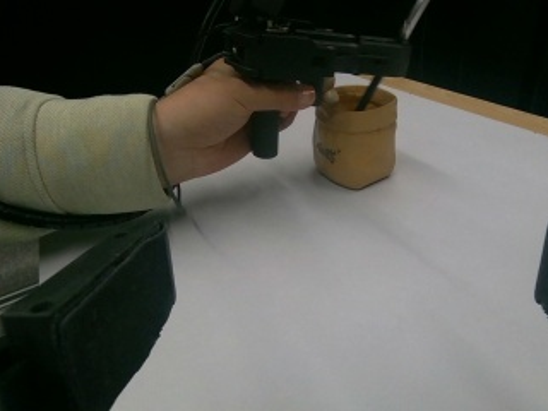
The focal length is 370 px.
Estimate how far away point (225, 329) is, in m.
0.231
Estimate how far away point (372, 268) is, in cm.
26.7
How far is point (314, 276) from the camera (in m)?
0.264
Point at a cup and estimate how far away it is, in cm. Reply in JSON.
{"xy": [353, 134], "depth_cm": 32.2}
